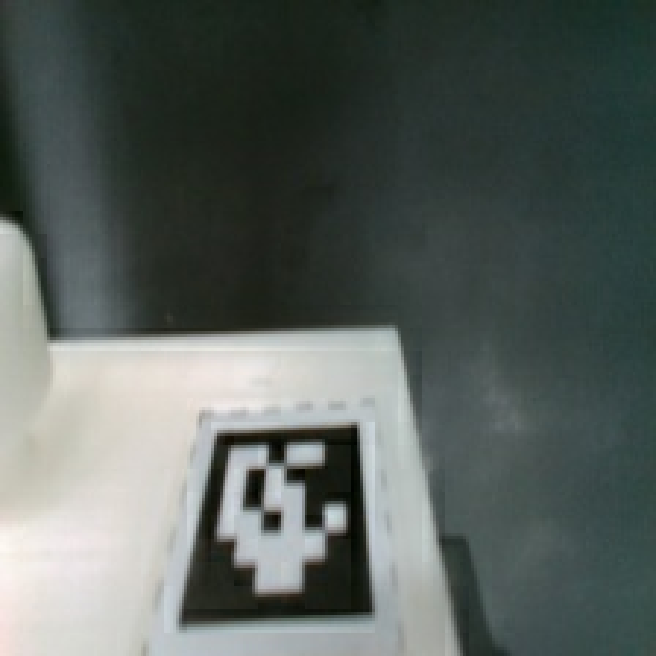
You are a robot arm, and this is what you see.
the depth at the point at [634, 554] in centimeters? Roughly 15.9 cm.
Depth estimate for the point at [490, 593], please. Answer in centimeters. Roughly 16.2 cm.
Estimate, in the real 3D scene, the distance from the point at [411, 188] to the point at [130, 48]. Answer in centimeters. Roughly 7.9 cm.
What's the range from the camera to the point at [130, 48] in centimeters? Roughly 12.3 cm.
Taking depth into account, what's the distance between the point at [229, 224] and the point at [634, 554] in centimeters? Roughly 14.8 cm.
Give me the depth of the point at [411, 188]. Answer in centimeters. Roughly 13.1 cm.
What's the distance to the point at [575, 101] from the camera position in centimeters? Roughly 12.6 cm.
What is the distance between the point at [490, 593] and the point at [575, 101], measured point to point in centimeters? Roughly 9.5 cm.
